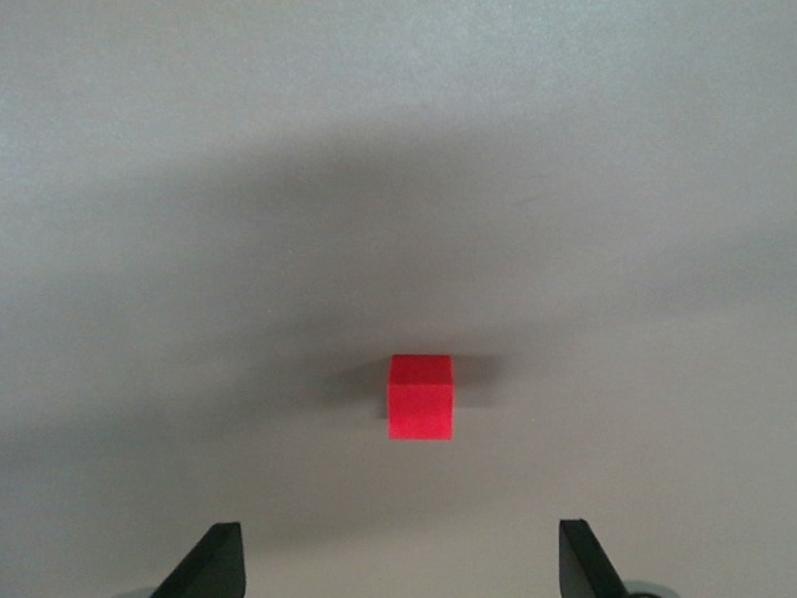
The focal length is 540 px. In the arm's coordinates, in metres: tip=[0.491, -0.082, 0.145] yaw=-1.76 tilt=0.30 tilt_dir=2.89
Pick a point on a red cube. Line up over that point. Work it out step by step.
Red cube: at (421, 379)
Spot straight below the gripper: (419, 329)
Offset right in the picture ≈ 0.001 m
Offset up in the picture ≈ -0.017 m
Picture right, in the arm's axes = (cos(yaw), sin(yaw)) = (cos(-1.76), sin(-1.76)) = (-0.188, -0.982)
Picture up, in the arm's axes = (-sin(yaw), cos(yaw)) = (0.982, -0.188)
Move = offset right · picture right + offset up · picture up = 0.001 · (-0.188, -0.982) + (-0.017) · (0.982, -0.188) = (-0.017, 0.002) m
Target = tip + move = (0.491, -0.082) + (-0.017, 0.002) = (0.474, -0.080) m
Length of the move = √((-0.017)² + 0.002²) = 0.017 m
Lined up before moving (within 0.02 m)? 0.017 < 0.02, so yes
